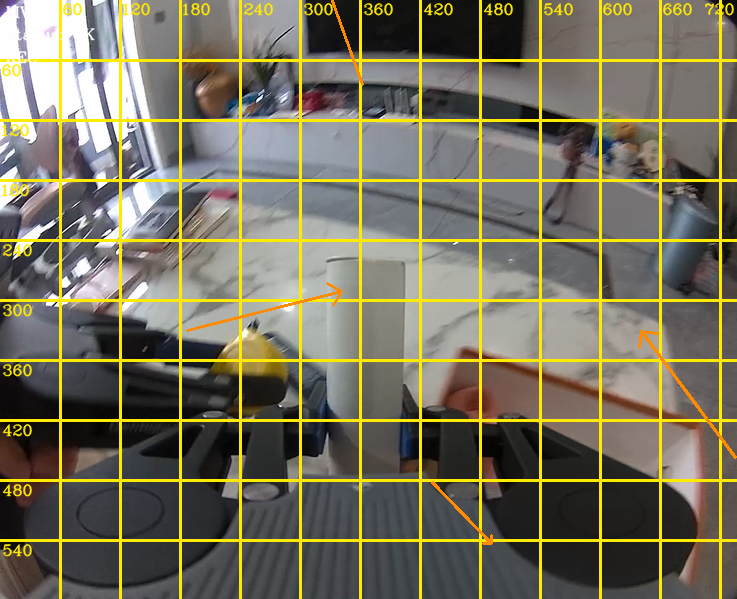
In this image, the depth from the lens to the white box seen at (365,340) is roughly 11 cm.
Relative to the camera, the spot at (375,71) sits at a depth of 161 cm.
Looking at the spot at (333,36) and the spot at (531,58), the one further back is the spot at (333,36).
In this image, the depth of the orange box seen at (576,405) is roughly 28 cm.
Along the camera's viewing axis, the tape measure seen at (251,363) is 19 cm out.
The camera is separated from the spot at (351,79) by 171 cm.
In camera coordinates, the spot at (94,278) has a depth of 56 cm.
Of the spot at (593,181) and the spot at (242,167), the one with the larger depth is the spot at (242,167).
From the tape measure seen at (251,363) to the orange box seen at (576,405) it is 30 cm.
